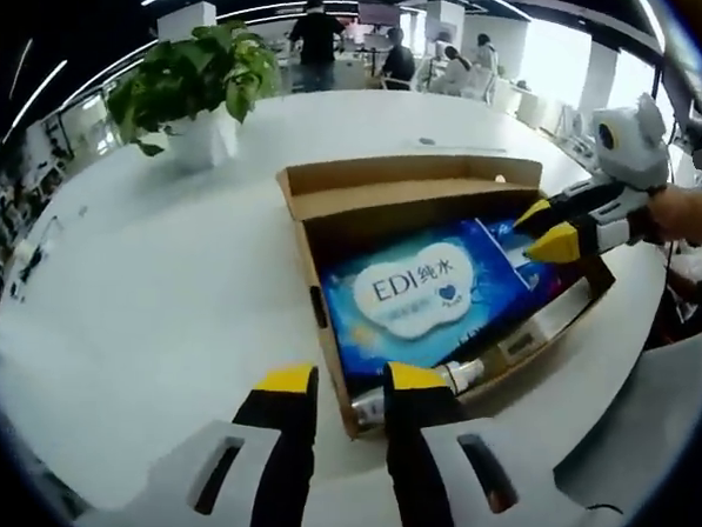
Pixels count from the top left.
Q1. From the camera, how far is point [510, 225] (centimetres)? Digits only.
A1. 22.9

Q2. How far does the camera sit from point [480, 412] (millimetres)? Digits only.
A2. 168

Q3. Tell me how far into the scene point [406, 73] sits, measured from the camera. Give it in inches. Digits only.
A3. 76.1

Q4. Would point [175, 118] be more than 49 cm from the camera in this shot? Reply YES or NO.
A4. NO

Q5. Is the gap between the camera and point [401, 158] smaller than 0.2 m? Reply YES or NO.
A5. NO

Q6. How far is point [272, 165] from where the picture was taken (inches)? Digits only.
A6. 16.3

